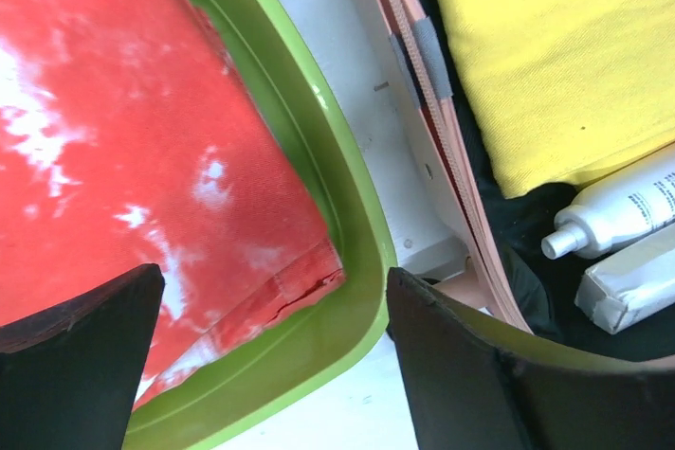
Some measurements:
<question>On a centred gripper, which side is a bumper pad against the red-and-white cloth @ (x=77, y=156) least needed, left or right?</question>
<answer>right</answer>
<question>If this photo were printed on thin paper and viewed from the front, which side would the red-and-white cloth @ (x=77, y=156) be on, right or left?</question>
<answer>left</answer>
